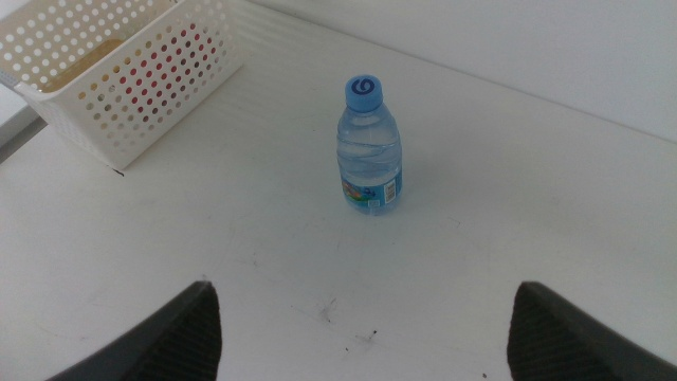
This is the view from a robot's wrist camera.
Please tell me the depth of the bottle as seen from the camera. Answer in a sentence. That's 43.5 centimeters.
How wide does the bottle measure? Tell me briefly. Roughly 6.0 centimeters.
